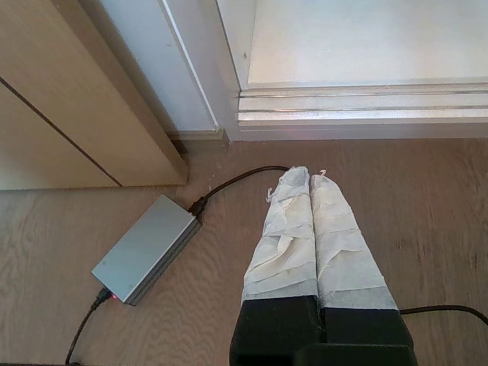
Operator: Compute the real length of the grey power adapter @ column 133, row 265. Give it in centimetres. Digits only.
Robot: 20.5
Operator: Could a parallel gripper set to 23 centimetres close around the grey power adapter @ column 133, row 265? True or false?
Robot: true
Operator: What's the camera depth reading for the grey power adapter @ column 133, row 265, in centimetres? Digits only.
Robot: 67.7
